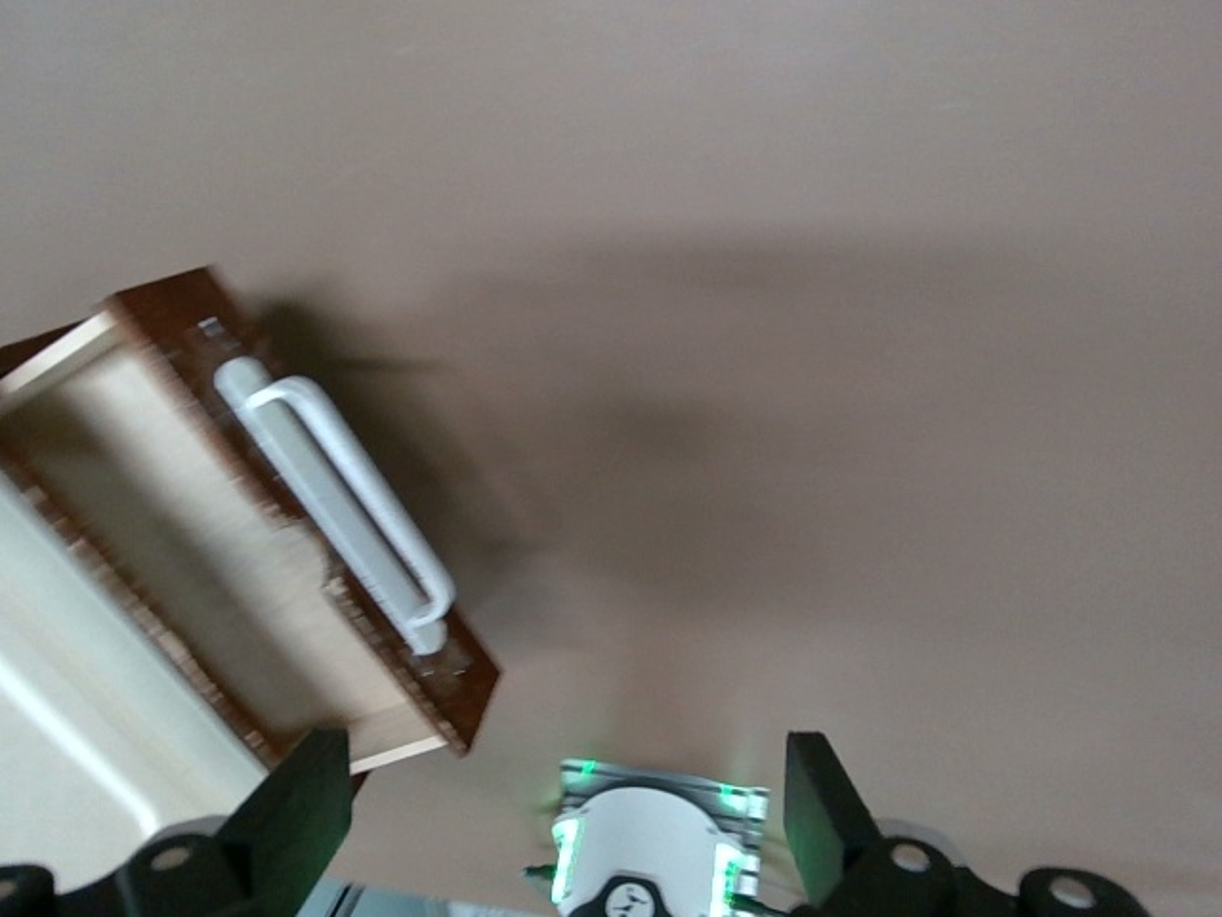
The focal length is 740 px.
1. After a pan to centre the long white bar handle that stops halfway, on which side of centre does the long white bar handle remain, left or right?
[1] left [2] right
[1]
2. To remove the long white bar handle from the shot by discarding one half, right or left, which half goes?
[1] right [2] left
[2]
